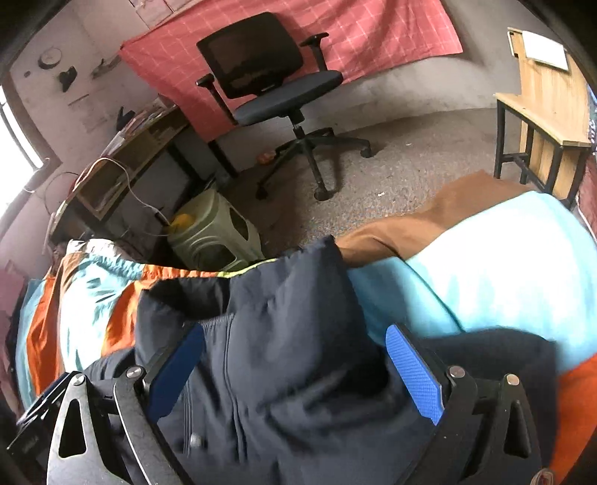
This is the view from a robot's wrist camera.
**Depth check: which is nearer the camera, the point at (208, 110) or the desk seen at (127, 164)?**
The desk seen at (127, 164).

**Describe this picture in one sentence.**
A gripper with two blue-padded fingers is held over a dark garment lying on a pile of colourful fabric, with an office chair, desks and a red cloth hanging on the wall in the room beyond.

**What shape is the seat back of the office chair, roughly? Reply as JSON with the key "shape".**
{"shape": "rounded rectangle"}

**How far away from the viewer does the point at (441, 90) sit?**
99.1 cm.

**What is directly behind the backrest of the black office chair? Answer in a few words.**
a red cloth with a grid pattern

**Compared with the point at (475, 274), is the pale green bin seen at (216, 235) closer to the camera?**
No.

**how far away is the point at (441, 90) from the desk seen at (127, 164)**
186.0 cm.

